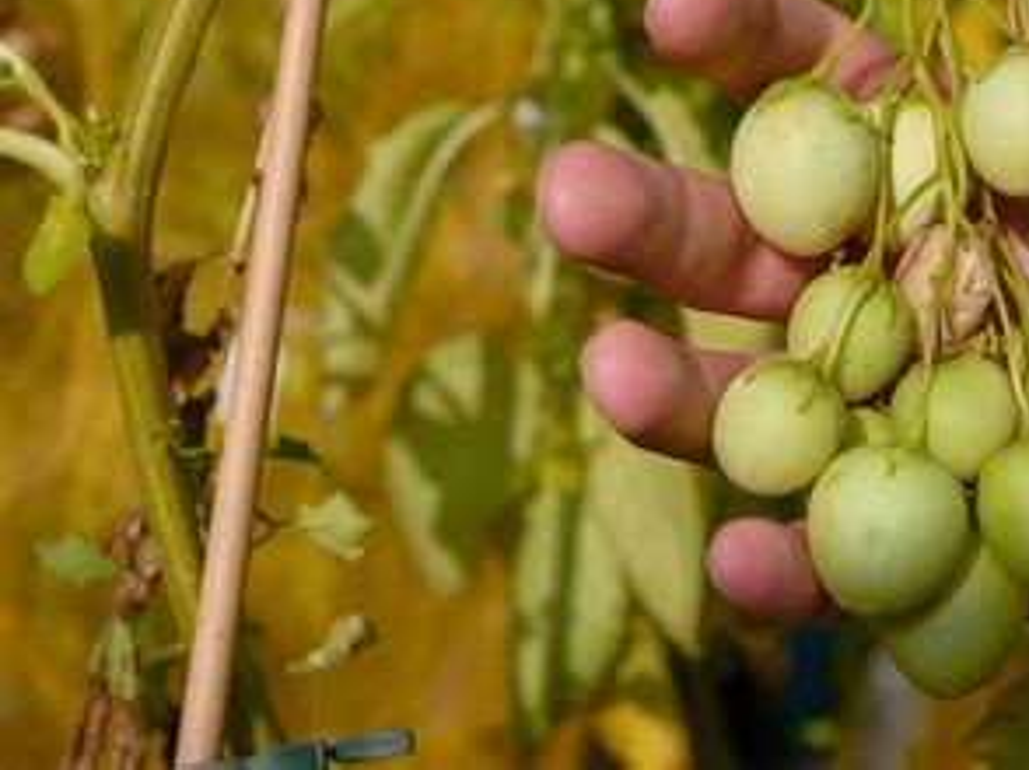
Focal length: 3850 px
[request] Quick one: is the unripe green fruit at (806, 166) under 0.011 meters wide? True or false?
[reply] false
